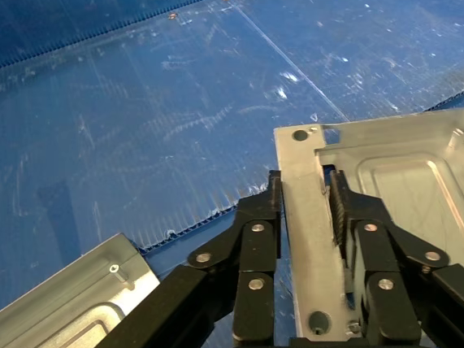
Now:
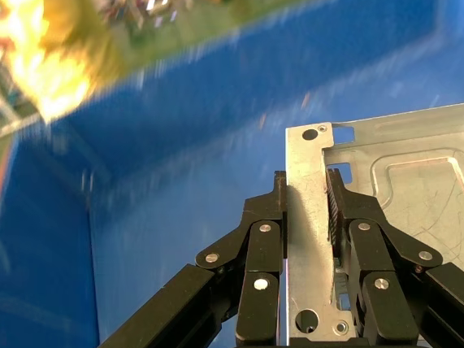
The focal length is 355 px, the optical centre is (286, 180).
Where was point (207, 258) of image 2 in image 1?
on the gripper
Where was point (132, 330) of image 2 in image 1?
on the gripper
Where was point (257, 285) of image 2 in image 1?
on the gripper
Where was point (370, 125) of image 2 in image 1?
moved
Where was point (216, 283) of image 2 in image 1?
on the gripper
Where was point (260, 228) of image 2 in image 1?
on the gripper
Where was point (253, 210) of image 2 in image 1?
on the gripper
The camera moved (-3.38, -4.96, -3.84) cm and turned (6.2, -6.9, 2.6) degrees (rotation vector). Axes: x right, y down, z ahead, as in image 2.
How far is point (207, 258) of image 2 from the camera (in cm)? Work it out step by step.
In image 1: it moves with the camera, so can't triangulate
Depth ≈ 10.8 cm
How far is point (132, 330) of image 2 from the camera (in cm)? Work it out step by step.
In image 1: it moves with the camera, so can't triangulate
Depth ≈ 8.0 cm
